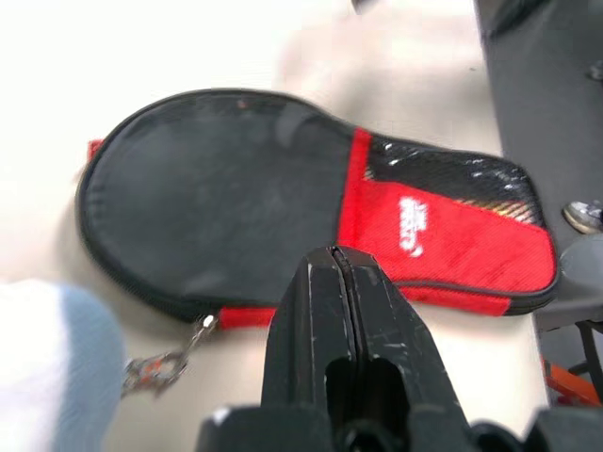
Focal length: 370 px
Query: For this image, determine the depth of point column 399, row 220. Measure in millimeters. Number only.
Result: 191
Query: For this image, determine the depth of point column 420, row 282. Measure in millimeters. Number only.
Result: 176
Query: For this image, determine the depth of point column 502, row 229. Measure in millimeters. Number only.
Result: 200
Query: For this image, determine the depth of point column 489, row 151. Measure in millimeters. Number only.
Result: 264
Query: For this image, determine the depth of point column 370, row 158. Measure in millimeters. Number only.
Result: 221
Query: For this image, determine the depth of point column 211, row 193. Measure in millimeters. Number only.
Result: 190
